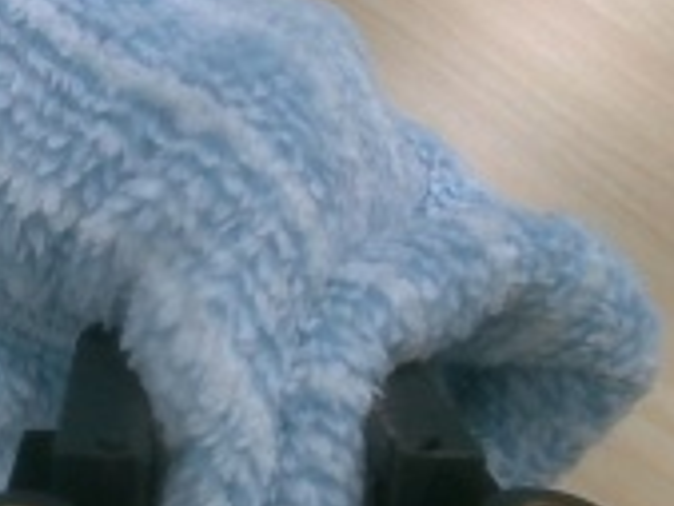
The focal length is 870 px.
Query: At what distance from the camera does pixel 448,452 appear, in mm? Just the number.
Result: 75
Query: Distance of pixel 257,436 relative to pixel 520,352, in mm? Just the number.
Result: 36
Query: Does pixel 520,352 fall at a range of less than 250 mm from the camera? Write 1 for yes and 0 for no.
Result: 1
